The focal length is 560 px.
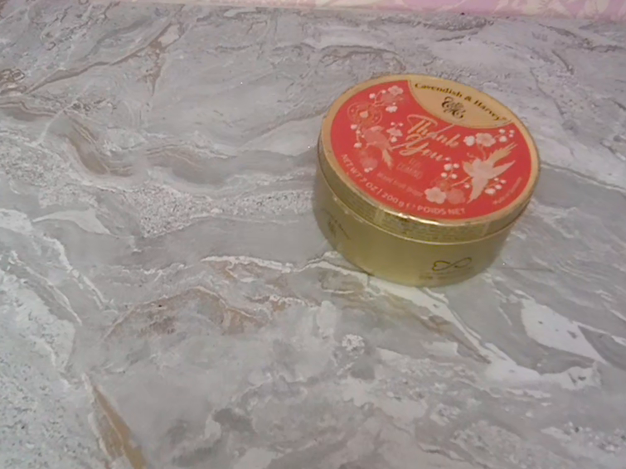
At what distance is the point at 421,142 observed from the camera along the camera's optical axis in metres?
0.266

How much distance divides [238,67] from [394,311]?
187 millimetres

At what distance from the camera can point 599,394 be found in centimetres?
24.0

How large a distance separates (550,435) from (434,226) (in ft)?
0.289

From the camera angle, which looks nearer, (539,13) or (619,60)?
(619,60)

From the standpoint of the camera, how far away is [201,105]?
1.081ft

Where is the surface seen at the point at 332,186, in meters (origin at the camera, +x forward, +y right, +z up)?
(0.253, 0.007, 0.020)

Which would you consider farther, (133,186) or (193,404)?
(133,186)

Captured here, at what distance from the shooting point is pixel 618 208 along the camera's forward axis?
0.312 m

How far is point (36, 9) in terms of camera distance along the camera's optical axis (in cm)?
37.6

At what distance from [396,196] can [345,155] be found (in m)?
0.031

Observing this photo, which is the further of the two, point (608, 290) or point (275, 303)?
point (608, 290)

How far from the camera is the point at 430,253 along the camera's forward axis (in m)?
0.247

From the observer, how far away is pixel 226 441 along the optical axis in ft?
0.675

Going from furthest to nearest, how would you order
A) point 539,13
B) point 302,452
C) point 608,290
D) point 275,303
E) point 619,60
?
point 539,13
point 619,60
point 608,290
point 275,303
point 302,452

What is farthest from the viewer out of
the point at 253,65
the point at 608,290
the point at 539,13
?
the point at 539,13

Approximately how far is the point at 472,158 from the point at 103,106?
206 mm

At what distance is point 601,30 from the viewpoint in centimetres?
42.4

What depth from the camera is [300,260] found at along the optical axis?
265 mm

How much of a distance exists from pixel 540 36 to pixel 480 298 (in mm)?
226

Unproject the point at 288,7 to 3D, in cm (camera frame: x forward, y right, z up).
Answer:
(42.0, -2.0, 15.4)

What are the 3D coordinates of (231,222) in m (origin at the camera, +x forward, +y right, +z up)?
(0.275, -0.041, 0.005)

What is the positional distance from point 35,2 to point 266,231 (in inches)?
9.93
